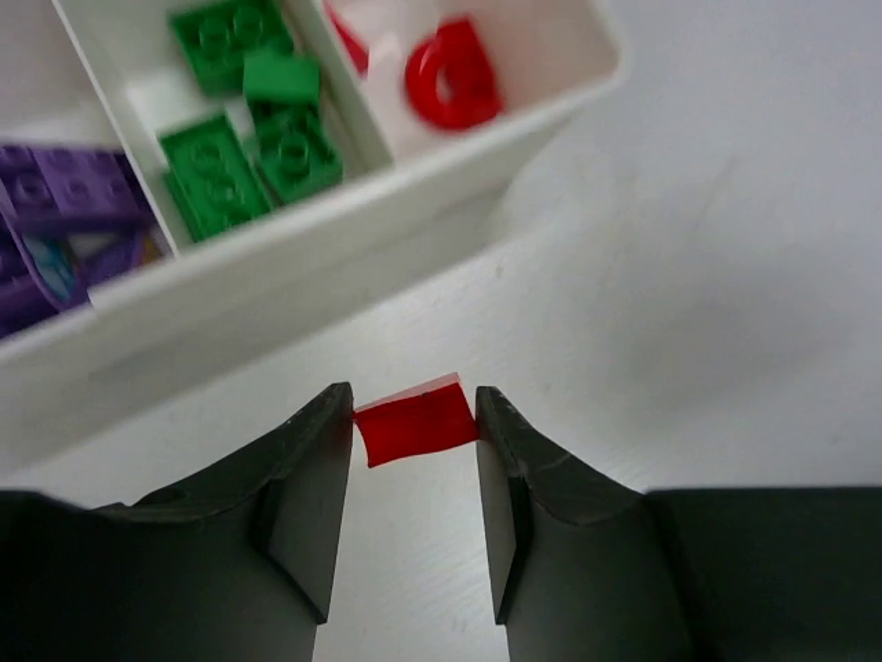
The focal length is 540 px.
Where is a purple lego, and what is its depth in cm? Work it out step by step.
Position in the image: (62, 192)
Endpoints: (76, 149), (76, 232)
Span in the image = 232 - 149 = 83 px
Actual span: about 3.3 cm
Depth = focal length * actual span / span in the image = 540 * 3.3 / 83 = 21.5 cm
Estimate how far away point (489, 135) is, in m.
0.181
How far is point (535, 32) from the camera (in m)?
0.226
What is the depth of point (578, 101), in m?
0.189
